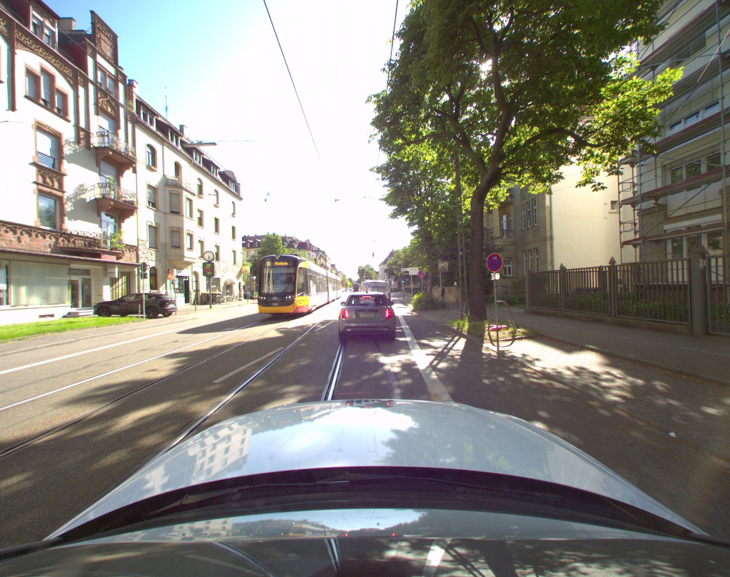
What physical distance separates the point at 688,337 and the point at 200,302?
36214mm

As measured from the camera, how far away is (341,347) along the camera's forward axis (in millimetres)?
7761

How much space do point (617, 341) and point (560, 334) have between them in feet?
4.71

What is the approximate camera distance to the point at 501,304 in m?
20.6

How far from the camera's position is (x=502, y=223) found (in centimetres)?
2978

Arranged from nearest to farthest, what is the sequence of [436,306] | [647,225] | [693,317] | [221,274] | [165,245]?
[693,317] < [647,225] < [436,306] < [165,245] < [221,274]

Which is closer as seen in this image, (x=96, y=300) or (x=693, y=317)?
(x=693, y=317)

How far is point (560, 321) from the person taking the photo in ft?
36.2

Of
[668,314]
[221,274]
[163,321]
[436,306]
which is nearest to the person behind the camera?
[668,314]

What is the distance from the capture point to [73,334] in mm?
11392

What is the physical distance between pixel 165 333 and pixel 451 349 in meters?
11.0

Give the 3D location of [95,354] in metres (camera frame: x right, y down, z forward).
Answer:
(-7.13, 1.73, 7.83)

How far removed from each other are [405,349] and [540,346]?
11.6 ft

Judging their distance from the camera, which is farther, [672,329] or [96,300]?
[96,300]

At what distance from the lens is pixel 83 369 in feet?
20.1

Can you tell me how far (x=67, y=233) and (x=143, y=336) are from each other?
12912 mm

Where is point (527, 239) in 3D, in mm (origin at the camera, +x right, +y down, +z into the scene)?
(13846, -4128, 25079)

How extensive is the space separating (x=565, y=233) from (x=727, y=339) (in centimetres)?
1785

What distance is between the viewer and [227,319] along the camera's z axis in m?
16.8

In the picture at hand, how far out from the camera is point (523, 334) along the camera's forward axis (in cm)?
883

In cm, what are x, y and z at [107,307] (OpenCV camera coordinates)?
(-1546, 113, 1773)

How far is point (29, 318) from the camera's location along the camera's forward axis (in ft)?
51.3

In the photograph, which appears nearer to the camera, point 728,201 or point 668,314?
point 668,314
